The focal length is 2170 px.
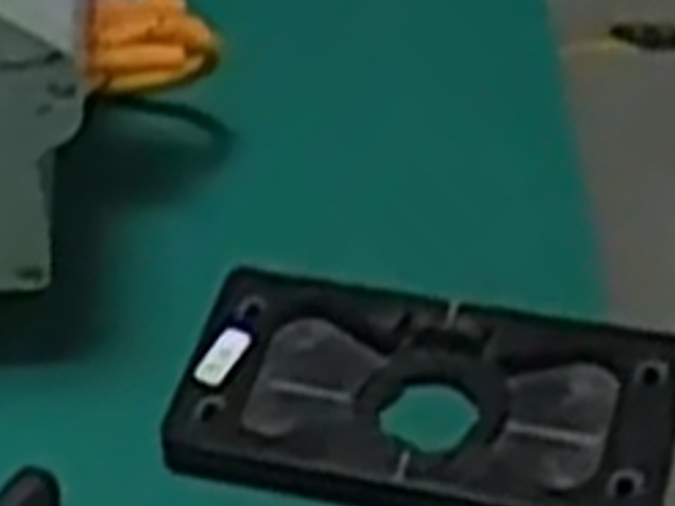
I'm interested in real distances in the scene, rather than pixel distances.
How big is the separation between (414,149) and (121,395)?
459 millimetres

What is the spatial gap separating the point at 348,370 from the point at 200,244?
58mm

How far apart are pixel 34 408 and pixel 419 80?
0.437m

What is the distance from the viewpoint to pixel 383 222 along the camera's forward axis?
3.525 feet

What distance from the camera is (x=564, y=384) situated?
23.21 inches

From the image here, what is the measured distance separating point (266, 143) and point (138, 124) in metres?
0.440

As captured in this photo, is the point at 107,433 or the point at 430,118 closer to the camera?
the point at 107,433

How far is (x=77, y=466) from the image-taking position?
0.564 m

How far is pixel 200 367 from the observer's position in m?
0.583

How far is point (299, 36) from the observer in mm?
1032

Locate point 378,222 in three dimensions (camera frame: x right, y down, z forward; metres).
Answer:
(0.020, -0.015, 1.077)

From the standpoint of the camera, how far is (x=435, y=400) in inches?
22.98

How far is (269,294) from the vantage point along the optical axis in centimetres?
61.0

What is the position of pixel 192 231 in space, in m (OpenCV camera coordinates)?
(-0.042, -0.006, 0.627)

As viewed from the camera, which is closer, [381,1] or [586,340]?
[586,340]

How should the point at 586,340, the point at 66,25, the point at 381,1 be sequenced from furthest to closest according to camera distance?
the point at 381,1 → the point at 586,340 → the point at 66,25

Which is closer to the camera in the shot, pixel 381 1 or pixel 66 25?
pixel 66 25

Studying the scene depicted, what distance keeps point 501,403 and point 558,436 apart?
0.021m

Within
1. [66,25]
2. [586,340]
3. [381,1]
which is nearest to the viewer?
[66,25]

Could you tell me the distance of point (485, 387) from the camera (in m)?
0.591

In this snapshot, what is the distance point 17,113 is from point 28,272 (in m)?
0.056

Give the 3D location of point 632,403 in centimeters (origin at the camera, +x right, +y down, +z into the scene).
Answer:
(7.7, 3.9, 57.9)

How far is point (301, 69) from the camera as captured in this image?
3.445 feet
